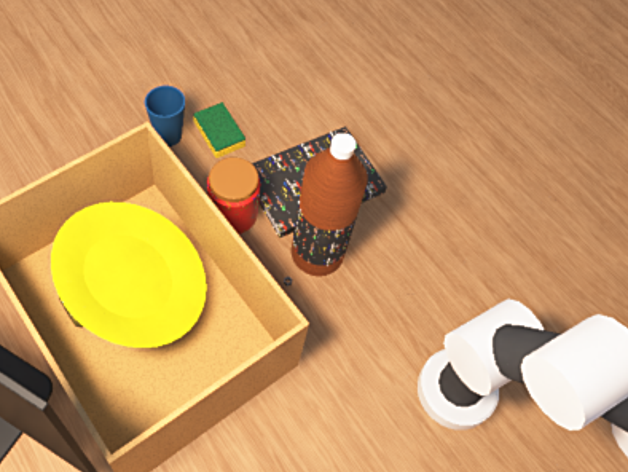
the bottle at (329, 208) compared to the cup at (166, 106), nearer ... bottle
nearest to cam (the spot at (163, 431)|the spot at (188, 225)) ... spot at (163, 431)
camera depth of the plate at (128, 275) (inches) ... 42.6
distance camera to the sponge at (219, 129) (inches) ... 50.9
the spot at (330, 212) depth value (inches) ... 40.5
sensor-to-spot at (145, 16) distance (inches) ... 56.5
